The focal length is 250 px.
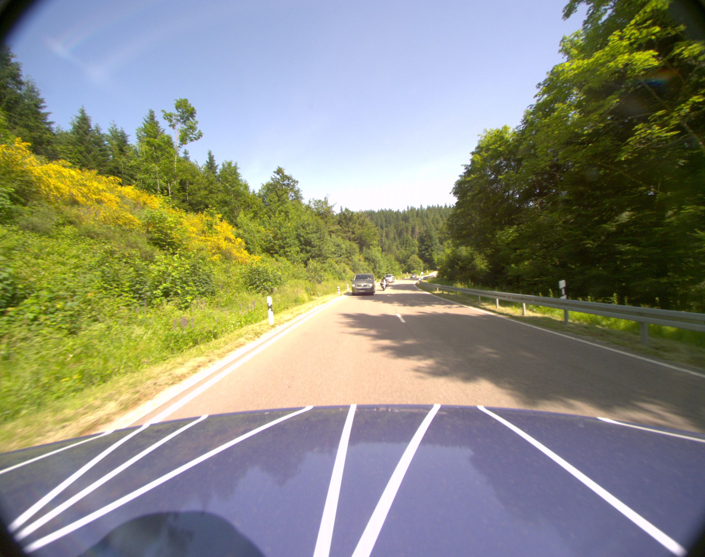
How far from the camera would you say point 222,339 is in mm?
7887

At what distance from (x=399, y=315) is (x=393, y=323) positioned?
1.73 meters

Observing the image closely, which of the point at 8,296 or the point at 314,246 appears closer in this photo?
the point at 8,296

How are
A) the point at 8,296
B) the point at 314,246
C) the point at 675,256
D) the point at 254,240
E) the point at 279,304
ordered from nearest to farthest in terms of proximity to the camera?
the point at 8,296 < the point at 675,256 < the point at 279,304 < the point at 254,240 < the point at 314,246

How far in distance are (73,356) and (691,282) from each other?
67.2 feet

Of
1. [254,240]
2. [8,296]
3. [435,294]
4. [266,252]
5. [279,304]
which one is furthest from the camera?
[266,252]

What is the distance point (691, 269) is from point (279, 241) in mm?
33887

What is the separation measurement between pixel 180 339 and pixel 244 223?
85.8ft

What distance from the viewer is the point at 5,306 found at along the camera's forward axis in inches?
225

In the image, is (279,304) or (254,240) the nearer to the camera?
(279,304)

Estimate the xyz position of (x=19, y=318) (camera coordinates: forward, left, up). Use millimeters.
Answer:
(5480, 7399, -830)

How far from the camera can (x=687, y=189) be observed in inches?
382

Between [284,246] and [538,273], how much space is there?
28206 millimetres

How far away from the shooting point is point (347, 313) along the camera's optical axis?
11.8 meters

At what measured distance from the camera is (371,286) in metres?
22.1

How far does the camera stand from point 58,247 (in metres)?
10.6

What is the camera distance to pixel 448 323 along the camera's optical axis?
8732 millimetres

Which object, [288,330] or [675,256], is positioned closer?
[288,330]

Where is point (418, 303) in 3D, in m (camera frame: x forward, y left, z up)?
(14.95, -3.90, -1.36)

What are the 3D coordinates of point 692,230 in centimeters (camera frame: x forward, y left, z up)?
(877, -1198, 178)

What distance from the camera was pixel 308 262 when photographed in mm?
38758

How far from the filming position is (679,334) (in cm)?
453

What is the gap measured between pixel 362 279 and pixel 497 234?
14916mm
